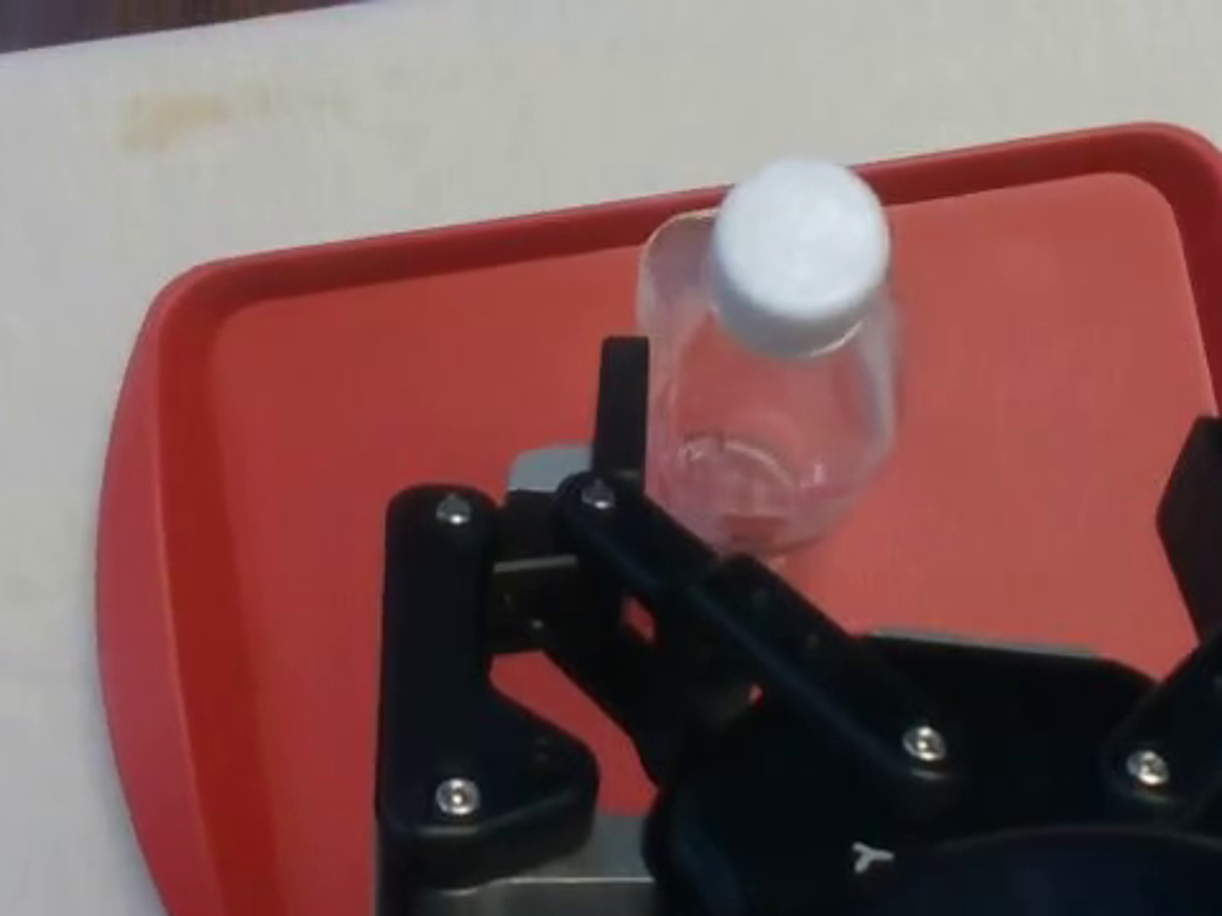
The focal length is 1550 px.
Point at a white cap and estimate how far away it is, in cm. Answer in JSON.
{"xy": [799, 243], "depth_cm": 27.7}
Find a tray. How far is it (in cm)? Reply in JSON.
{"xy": [1098, 287], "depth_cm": 51.8}
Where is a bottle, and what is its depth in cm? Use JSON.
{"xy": [764, 304], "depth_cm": 27.7}
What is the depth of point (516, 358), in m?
0.507
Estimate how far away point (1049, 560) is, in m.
0.505
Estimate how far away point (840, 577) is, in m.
0.502
